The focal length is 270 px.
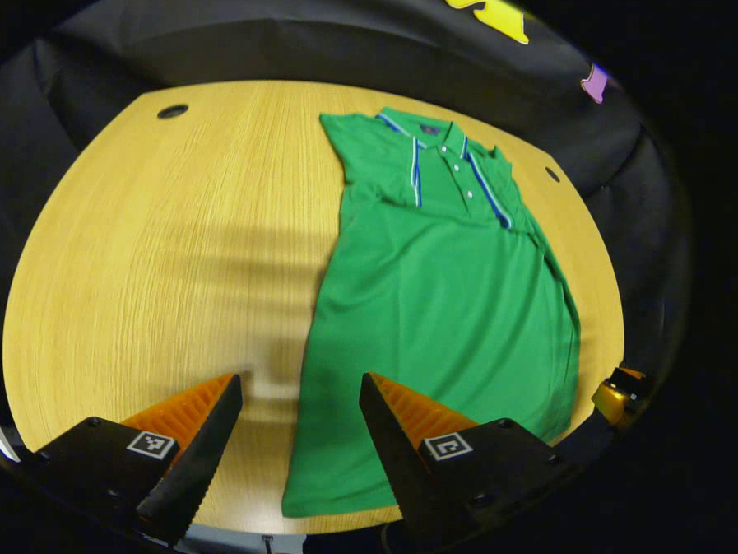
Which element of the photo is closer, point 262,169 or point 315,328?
point 315,328

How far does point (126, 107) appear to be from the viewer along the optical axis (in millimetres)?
225

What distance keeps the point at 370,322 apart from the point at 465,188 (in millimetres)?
255

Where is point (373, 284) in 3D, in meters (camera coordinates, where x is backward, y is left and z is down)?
(-0.212, -0.004, 0.007)

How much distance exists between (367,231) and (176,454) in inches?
8.94

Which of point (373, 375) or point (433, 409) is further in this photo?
point (373, 375)

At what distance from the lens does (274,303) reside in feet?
0.602

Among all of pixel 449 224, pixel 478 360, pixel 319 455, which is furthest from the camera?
pixel 449 224

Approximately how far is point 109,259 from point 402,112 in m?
0.490

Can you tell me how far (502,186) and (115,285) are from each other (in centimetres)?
49.3

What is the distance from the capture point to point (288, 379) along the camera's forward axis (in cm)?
16.3

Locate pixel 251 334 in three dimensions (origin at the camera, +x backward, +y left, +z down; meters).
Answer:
(-0.168, 0.081, 0.047)

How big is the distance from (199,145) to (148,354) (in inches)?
10.86

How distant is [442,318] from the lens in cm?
22.2

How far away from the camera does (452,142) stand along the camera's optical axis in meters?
0.370

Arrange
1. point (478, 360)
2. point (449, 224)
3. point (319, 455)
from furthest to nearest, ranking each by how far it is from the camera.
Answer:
point (449, 224) → point (478, 360) → point (319, 455)

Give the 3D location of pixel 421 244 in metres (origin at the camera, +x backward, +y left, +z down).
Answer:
(-0.249, -0.052, -0.034)

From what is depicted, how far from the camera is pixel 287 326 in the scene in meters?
0.179

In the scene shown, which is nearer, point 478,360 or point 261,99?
point 478,360

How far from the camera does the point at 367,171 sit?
0.886 ft

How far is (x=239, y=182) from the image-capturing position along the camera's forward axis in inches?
8.82

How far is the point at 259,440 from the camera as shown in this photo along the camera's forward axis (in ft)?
0.448

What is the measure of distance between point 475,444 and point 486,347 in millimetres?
168
